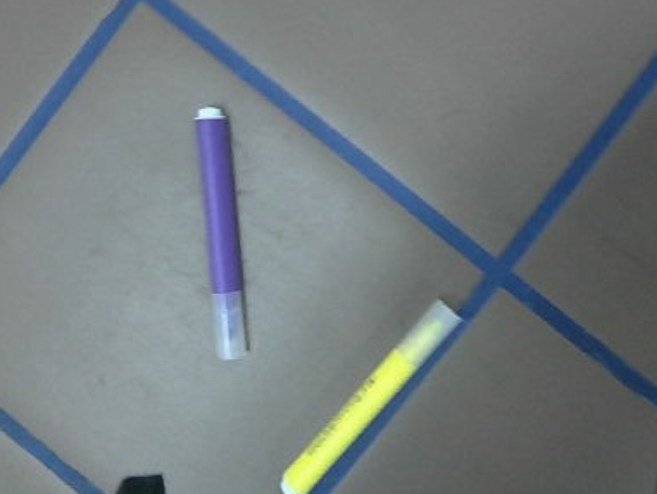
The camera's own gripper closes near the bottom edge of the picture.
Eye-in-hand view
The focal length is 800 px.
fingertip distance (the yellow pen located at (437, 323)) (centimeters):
26.2
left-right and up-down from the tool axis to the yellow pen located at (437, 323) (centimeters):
3.4 right, 3.6 down
